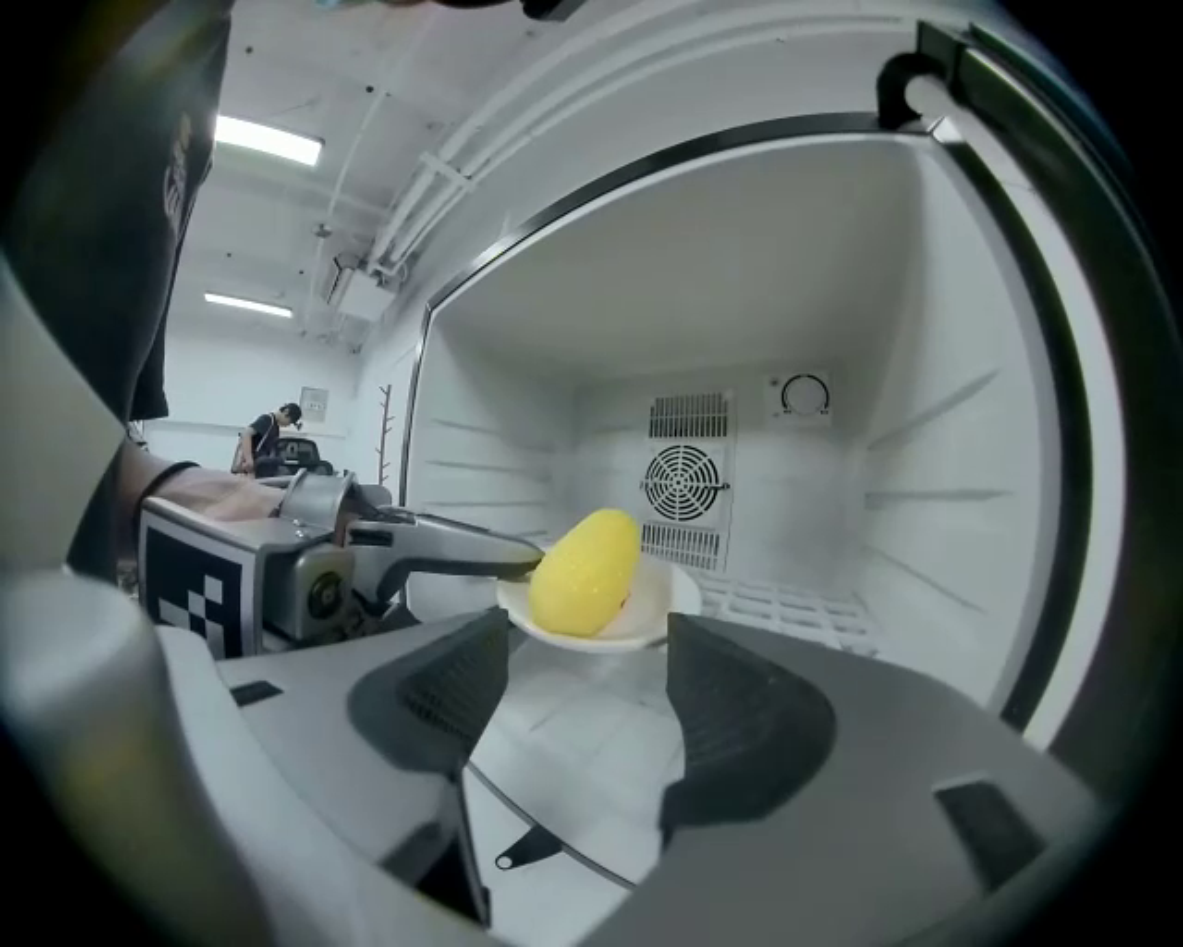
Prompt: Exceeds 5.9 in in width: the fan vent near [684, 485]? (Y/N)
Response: N

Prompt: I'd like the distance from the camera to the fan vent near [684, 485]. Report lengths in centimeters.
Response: 28.4 cm

